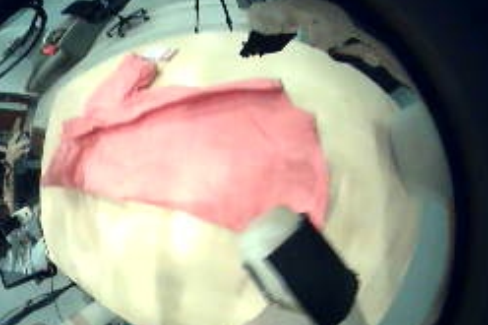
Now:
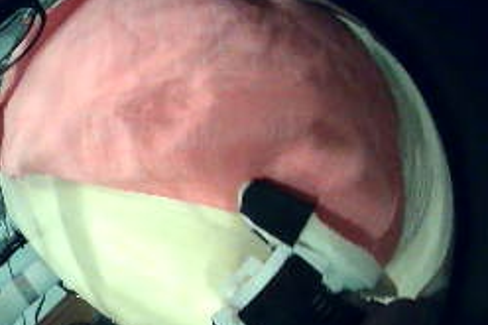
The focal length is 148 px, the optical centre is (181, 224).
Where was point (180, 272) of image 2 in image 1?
[247, 299]
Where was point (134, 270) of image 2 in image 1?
[222, 302]
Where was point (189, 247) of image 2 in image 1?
[253, 287]
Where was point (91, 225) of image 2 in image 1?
[199, 282]
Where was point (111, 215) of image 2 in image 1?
[217, 277]
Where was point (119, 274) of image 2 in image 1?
[208, 306]
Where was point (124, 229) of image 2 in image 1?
[223, 283]
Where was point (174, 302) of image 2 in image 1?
[240, 315]
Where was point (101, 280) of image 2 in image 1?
[188, 313]
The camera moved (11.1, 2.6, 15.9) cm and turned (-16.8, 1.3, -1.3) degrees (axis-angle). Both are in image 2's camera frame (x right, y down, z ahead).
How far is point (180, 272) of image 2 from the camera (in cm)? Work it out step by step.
Match in image 1: (247, 299)
Lens distortion: too large to triangulate
Depth by eye: about 10.9 cm
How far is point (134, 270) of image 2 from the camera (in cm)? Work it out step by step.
Match in image 1: (222, 302)
Lens distortion: too large to triangulate
Depth by eye: about 13.1 cm
